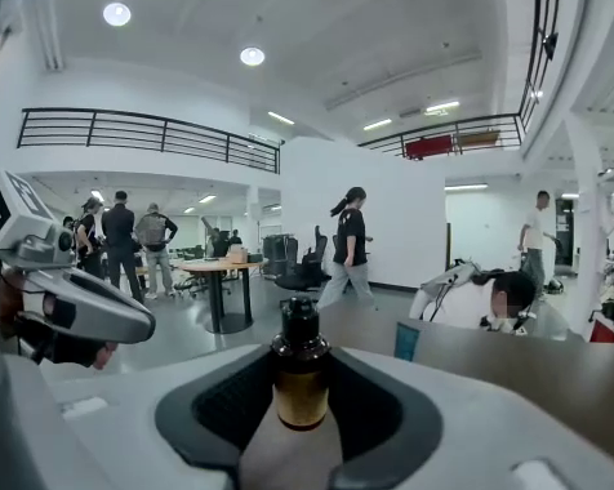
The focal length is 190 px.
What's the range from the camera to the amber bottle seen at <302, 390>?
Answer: From the viewpoint of this photo, the amber bottle seen at <302, 390> is 0.09 m away.
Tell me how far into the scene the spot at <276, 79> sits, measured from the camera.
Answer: The distance between the lens and the spot at <276, 79> is 4.79 m.
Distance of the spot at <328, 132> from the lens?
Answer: From where the picture was taken, the spot at <328, 132> is about 6.89 m away.
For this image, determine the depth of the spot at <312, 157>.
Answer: The estimated depth of the spot at <312, 157> from the camera is 4.24 m.
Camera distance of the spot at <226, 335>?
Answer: The range from the camera to the spot at <226, 335> is 1.79 m.
